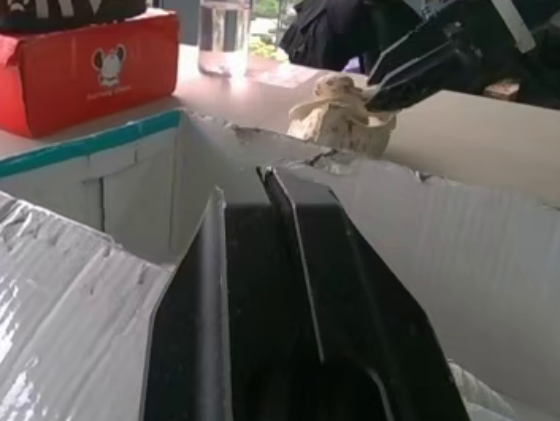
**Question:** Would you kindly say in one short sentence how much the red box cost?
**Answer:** Sorry, the photo can't show what the red box cost.

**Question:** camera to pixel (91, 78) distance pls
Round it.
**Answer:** Maybe 0.55 m.

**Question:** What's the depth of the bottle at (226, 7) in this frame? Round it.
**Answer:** Close to 0.72 m.

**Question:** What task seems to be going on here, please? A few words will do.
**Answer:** Possibly reaching into a box

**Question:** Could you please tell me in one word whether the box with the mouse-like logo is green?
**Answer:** No

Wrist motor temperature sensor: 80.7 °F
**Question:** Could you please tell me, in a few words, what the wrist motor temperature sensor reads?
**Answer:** It reads 80.7 °F

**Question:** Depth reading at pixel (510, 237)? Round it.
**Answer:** Roughly 0.27 m.

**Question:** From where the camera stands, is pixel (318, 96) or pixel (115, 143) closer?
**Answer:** Pixel (115, 143), it seems.

